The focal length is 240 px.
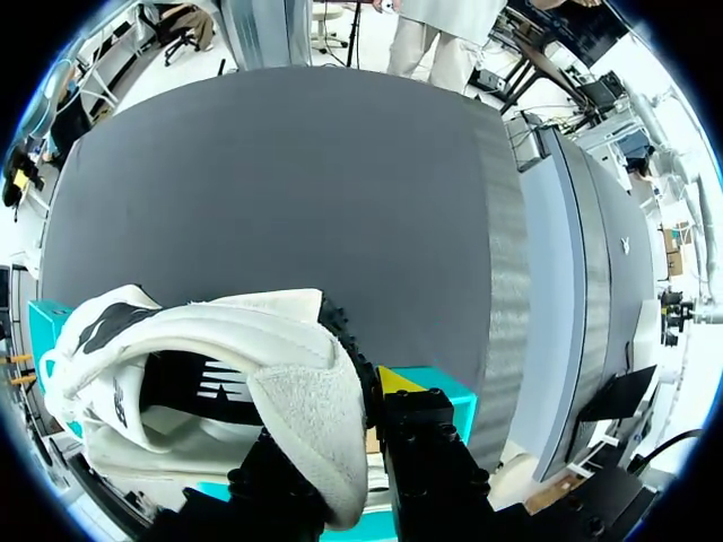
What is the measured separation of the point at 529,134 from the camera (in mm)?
1068

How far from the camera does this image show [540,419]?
0.547 m

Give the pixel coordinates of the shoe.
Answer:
[202,373]

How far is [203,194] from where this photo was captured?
355 mm

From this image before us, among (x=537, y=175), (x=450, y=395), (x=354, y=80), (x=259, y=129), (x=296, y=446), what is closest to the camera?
(x=296, y=446)

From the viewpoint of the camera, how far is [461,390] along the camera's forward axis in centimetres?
26.4

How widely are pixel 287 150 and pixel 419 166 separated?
251 millimetres

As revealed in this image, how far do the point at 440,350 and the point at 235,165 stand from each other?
0.501 meters

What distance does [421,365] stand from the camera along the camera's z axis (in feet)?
1.243

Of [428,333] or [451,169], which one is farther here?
[451,169]

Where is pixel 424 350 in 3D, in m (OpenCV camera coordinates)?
(0.109, 0.125, 0.382)

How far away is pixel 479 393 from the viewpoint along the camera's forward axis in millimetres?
392

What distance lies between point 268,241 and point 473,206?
1.272ft

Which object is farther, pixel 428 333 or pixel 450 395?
pixel 428 333

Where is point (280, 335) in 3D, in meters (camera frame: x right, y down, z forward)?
(-0.026, 0.020, 0.075)

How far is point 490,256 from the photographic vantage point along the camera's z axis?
1.365 feet

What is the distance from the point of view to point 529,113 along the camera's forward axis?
1038 millimetres
